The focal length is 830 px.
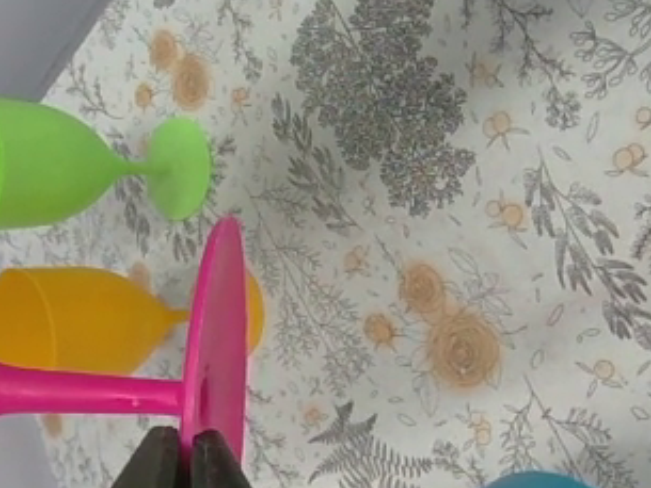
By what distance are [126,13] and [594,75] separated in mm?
376

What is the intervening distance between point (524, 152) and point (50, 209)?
279 millimetres

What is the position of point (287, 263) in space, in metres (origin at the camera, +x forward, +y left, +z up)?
(0.551, 0.026, -0.013)

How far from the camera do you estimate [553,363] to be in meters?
0.434

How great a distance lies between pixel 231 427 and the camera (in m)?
0.165

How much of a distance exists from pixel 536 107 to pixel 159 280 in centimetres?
32.1

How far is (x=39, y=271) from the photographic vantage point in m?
0.462

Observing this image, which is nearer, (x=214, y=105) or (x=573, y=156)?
(x=573, y=156)

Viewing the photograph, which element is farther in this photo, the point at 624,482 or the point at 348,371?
the point at 348,371

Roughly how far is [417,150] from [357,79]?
6.0cm

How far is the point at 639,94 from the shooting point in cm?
40.7

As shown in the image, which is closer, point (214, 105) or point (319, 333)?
point (319, 333)

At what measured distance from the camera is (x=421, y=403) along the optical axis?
1.594ft

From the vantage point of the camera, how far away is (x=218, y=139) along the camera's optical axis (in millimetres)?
589

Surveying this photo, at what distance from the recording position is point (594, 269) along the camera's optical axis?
16.58 inches

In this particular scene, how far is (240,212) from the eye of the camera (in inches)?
22.71

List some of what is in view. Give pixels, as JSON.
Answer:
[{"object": "green glass", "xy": [30, 165]}]

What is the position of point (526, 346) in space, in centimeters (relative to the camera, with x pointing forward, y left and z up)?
(44.3, -10.2, -5.4)
